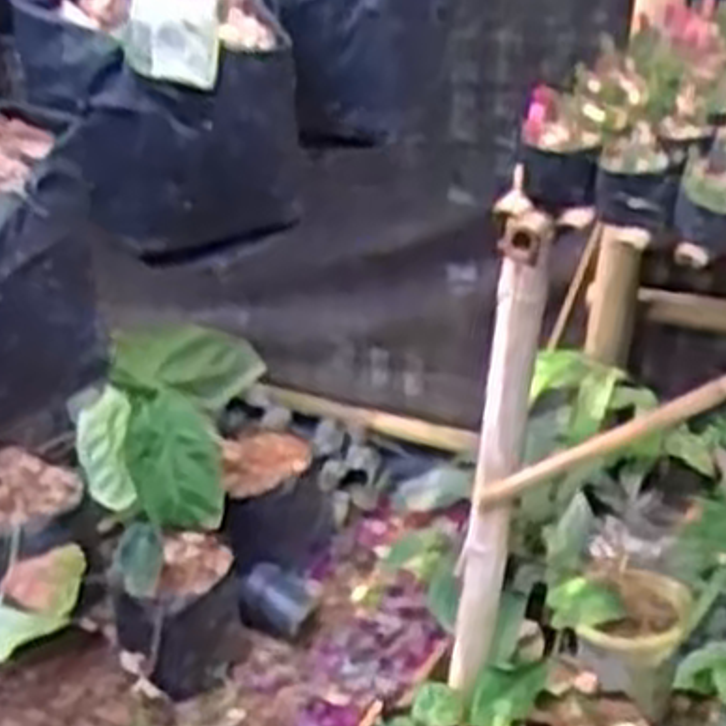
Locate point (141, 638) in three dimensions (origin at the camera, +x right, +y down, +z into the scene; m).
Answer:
(-0.381, 0.477, 2.610)

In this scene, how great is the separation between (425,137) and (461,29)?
0.947 feet

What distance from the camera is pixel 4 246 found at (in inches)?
28.59

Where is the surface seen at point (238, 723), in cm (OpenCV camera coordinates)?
(-20.5, 59.4, 247.2)

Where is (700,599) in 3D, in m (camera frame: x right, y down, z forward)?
(0.572, 0.401, 2.495)

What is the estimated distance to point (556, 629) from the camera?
2.494m

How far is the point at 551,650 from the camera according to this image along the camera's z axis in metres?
2.496

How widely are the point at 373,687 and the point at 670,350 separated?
2.683 feet

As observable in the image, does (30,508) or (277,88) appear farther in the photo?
(30,508)

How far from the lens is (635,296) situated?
2.688 meters

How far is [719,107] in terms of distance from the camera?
75.72 inches

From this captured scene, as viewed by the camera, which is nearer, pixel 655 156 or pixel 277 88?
pixel 277 88

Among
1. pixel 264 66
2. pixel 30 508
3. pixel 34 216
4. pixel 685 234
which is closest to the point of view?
pixel 34 216

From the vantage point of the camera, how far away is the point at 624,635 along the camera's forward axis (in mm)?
2370

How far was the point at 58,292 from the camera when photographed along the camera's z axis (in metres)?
0.771

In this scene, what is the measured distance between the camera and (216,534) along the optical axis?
2.561 metres

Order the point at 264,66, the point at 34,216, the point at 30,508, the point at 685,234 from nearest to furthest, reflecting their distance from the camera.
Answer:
1. the point at 34,216
2. the point at 264,66
3. the point at 685,234
4. the point at 30,508

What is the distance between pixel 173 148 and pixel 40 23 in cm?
10.5

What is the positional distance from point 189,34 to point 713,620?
6.144 feet

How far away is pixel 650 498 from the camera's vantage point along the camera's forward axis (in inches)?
106.37

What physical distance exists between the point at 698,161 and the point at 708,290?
87.6 cm

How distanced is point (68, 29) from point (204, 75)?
93 millimetres
